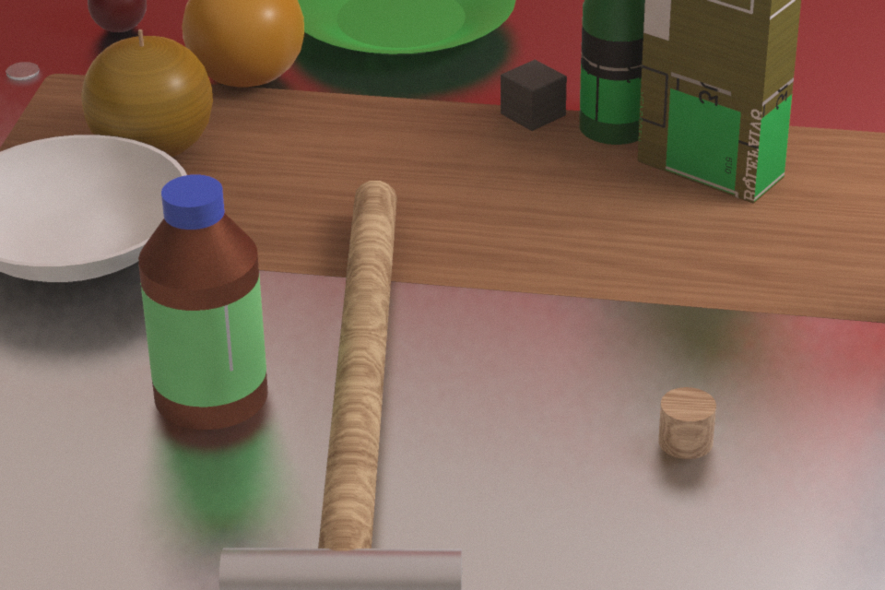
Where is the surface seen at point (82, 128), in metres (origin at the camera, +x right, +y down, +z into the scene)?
(-0.228, -0.105, 1.328)

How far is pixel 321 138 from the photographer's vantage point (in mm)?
1314

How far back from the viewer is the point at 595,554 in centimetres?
99.7

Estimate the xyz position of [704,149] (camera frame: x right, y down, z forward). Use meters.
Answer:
(0.156, -0.086, 1.249)

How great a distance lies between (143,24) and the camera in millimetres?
1443

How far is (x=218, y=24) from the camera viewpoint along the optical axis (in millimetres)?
1322

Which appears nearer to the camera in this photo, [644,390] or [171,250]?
[171,250]

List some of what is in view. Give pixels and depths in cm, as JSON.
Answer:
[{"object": "bottle", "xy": [203, 310], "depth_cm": 103.5}, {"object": "bowl", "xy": [79, 206], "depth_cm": 124.6}]

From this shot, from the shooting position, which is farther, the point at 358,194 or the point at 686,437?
the point at 358,194

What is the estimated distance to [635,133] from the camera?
130.3 centimetres

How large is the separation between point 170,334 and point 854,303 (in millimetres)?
382

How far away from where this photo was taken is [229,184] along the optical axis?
50.04 inches

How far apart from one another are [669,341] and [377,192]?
198mm

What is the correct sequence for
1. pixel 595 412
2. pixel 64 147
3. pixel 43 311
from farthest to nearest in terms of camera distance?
pixel 64 147 → pixel 43 311 → pixel 595 412

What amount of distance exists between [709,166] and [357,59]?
273 mm

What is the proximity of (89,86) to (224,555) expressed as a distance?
1.326 feet

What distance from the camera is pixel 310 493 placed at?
1036 millimetres

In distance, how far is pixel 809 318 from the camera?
1151mm
